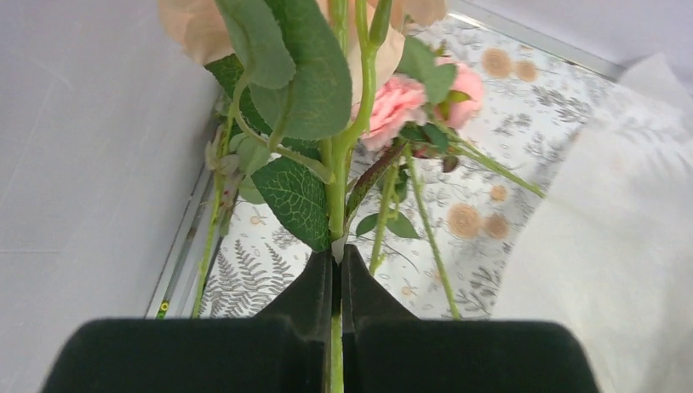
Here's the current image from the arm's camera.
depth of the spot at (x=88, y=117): 7.4 inches.
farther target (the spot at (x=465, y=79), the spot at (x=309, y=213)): The spot at (x=465, y=79).
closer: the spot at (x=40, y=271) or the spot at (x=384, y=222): The spot at (x=40, y=271).
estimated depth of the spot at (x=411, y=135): 13.6 inches.
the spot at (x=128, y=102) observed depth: 8.6 inches.
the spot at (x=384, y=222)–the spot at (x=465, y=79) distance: 6.6 inches.
